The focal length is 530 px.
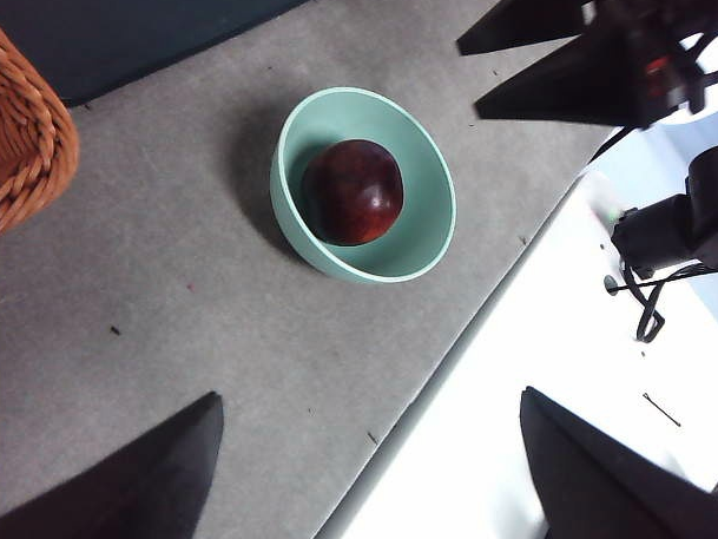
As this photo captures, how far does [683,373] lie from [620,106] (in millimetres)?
375

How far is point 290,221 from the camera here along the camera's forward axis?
287 mm

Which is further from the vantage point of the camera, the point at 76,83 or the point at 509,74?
the point at 509,74

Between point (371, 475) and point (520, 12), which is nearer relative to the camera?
point (520, 12)

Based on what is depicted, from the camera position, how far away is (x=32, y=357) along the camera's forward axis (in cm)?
25.0

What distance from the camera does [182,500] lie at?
10.1cm

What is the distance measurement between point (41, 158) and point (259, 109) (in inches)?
6.33

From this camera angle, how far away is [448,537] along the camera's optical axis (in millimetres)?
334

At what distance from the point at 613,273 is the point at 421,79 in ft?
0.83

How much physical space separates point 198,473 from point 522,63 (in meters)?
0.52

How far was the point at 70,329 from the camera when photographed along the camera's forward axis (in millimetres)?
261

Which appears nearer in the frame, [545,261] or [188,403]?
[188,403]

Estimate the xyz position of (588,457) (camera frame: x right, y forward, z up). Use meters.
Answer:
(0.038, 0.087, -0.031)

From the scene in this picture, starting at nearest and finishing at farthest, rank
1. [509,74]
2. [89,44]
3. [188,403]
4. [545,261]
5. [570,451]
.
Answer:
[570,451] → [188,403] → [89,44] → [545,261] → [509,74]

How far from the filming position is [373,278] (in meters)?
0.29

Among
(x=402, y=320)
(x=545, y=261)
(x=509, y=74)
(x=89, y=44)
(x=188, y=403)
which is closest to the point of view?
(x=188, y=403)

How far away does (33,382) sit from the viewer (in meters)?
0.25

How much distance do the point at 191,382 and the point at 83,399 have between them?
0.05m

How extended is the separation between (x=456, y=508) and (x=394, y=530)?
49mm

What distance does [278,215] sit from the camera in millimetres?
300

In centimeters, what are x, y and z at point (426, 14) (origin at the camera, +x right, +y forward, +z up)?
(5.8, 46.4, 21.9)

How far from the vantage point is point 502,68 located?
500 millimetres

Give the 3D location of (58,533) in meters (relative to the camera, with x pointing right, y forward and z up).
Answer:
(-0.040, 0.071, -0.035)
